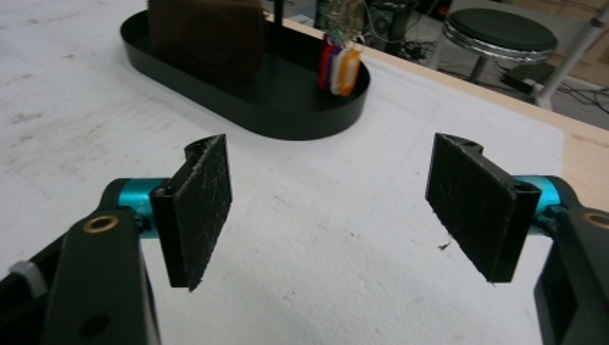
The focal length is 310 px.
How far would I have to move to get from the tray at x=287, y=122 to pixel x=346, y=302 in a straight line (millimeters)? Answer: 148
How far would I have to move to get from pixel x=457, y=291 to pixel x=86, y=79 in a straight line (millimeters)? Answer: 379
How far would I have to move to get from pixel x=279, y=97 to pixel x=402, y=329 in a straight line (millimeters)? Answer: 236
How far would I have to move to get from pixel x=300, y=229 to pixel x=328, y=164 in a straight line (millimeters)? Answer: 69
